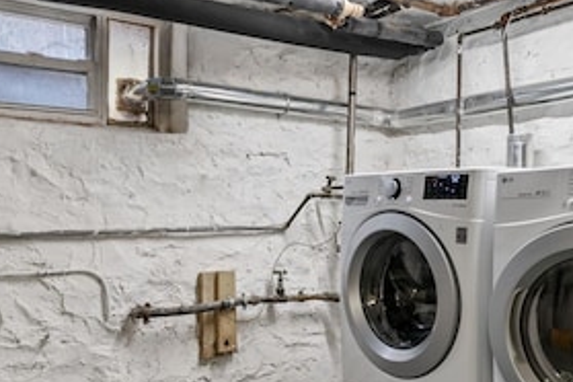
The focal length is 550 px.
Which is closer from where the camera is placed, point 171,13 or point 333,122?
point 171,13

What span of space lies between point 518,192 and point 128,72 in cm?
187

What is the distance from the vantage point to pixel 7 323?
2314 mm

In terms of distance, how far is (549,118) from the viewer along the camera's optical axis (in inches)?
101

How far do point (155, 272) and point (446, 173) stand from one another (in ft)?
4.83

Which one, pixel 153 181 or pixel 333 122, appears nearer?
pixel 153 181

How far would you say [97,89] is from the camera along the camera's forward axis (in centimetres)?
259

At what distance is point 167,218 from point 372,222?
1.07 meters

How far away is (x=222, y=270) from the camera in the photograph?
2.79 meters

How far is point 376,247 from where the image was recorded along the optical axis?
212 centimetres

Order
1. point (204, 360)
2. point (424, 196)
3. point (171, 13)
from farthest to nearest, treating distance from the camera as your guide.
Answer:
1. point (204, 360)
2. point (171, 13)
3. point (424, 196)

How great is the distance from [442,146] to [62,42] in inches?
79.1

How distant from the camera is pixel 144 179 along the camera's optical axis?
2617 millimetres

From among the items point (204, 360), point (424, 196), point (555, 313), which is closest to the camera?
point (555, 313)

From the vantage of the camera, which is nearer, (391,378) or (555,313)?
(555,313)

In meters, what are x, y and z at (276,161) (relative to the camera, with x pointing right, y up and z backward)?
(-0.05, 0.15, -2.95)

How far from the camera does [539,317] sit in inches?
62.7

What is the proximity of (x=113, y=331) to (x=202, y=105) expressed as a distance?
1140mm

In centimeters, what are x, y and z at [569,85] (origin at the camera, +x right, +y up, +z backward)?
(121, 45, -237)

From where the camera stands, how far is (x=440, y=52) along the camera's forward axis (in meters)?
3.08

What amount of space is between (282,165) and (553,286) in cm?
166

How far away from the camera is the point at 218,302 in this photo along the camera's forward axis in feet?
8.83

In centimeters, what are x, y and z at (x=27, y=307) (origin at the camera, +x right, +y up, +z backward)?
(-109, -49, -235)
